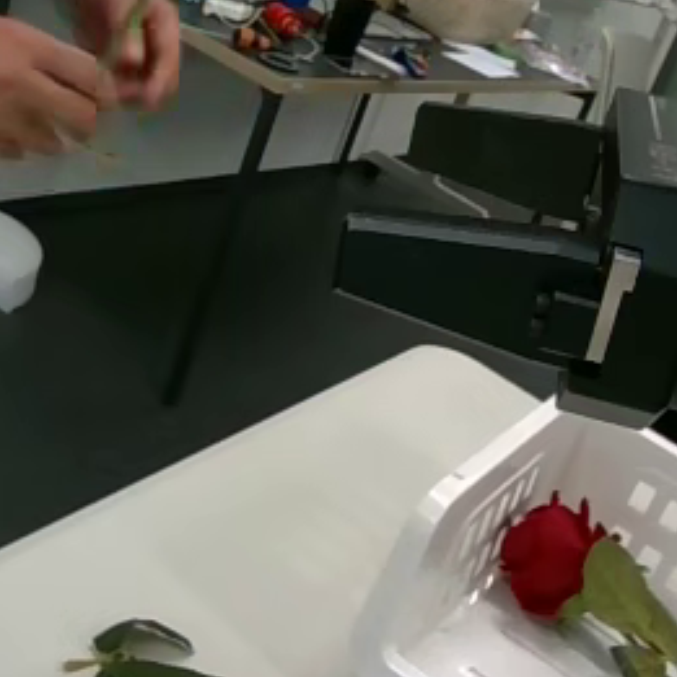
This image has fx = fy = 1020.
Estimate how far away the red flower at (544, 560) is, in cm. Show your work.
Physical size ≈ 6.8 cm
Opposite edges: (523, 607), (567, 510)
Size in the image = √((567 - 523)² + (607 - 510)²) = 107 px
Distance from the camera = focal length × physical size / size in the image = 1020 × 6.8 / 107 = 64.8 cm
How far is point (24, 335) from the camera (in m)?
2.080
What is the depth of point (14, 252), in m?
2.194
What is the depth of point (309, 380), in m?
2.330
